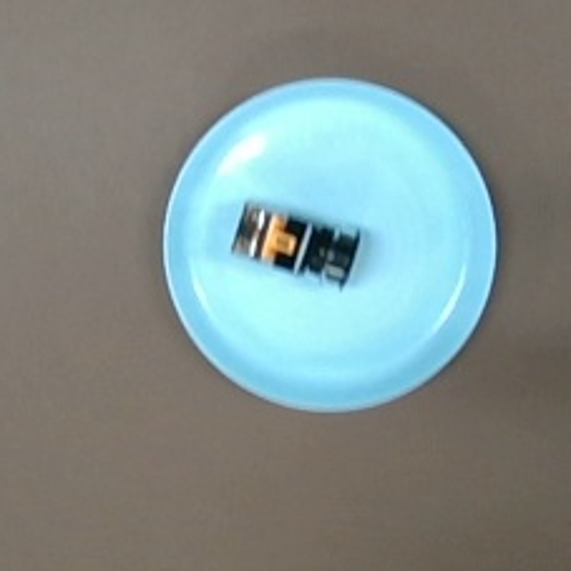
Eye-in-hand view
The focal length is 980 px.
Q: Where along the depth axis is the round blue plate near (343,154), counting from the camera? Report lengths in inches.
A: Roughly 21.6 inches from the viewpoint.
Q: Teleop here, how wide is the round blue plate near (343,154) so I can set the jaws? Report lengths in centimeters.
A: About 18.6 centimeters, judging by the image.
